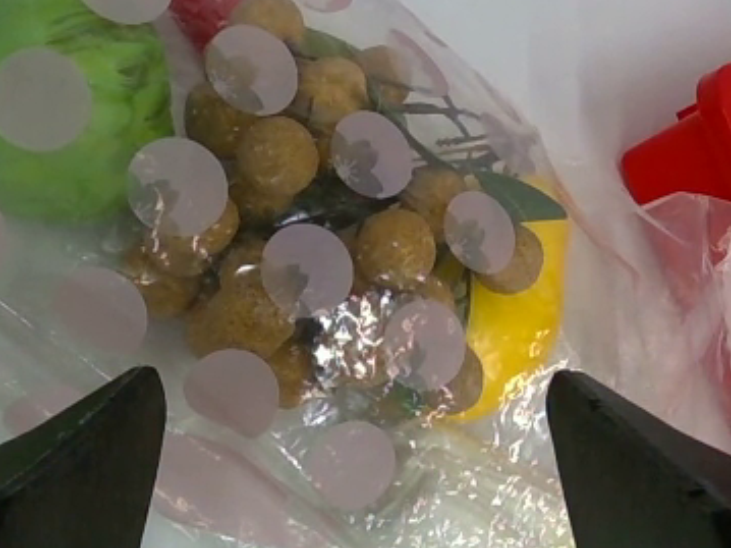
### What side-to-side motion aligns the claw with the green round fruit @ [27, 5]? Round it. Reply in plain English.
Lining my fingers up with the green round fruit @ [27, 5] takes a sideways move of 9 cm to the left.

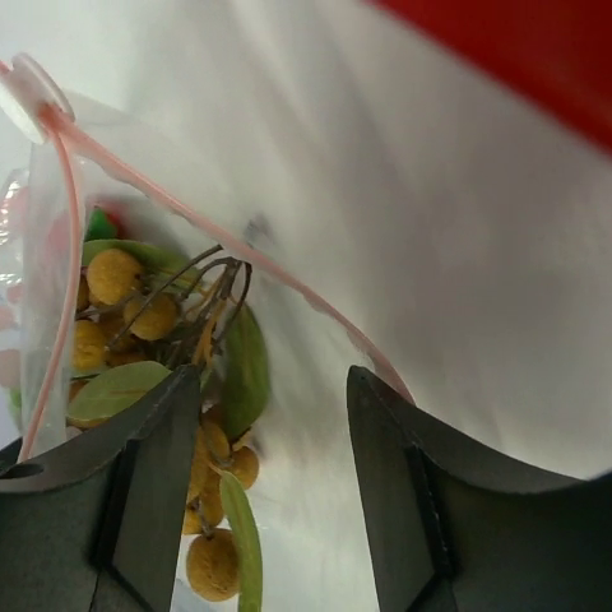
### What side-to-side motion aligns the claw with the smooth yellow plastic fruit @ [212, 564]? Round it. Reply in plain English.
Lining my fingers up with the smooth yellow plastic fruit @ [212, 564] takes a sideways move of 2 cm to the left.

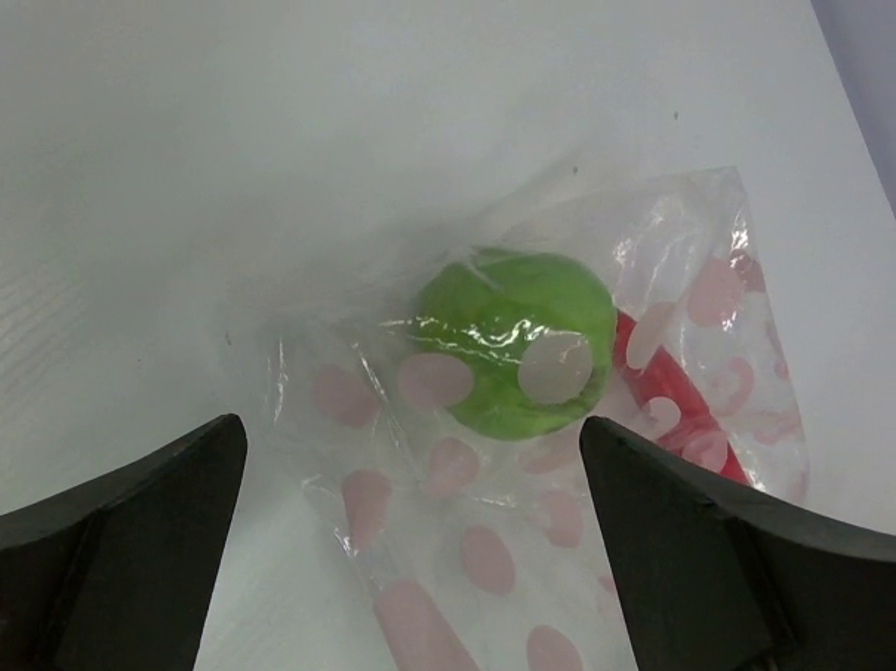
### What side-to-side motion aligns the claw with the green round fruit @ [489, 304]? Round it. Reply in plain English.
Lining my fingers up with the green round fruit @ [489, 304] takes a sideways move of 2 cm to the right.

